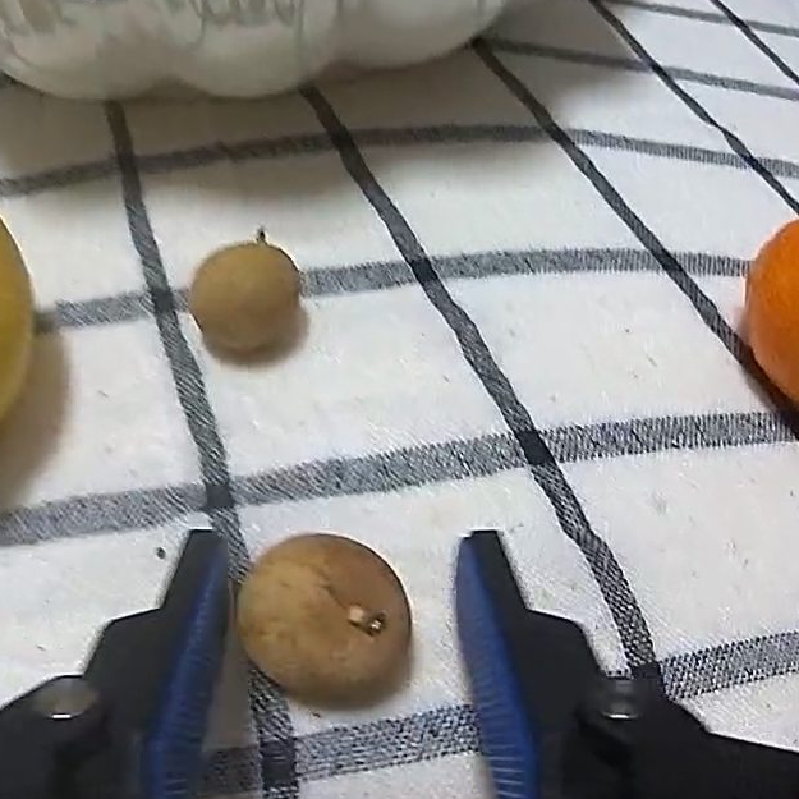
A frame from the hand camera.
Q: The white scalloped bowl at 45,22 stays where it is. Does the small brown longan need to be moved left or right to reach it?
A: left
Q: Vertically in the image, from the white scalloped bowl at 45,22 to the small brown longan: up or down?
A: down
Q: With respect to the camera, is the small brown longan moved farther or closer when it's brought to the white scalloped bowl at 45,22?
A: farther
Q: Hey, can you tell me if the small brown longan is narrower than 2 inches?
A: yes
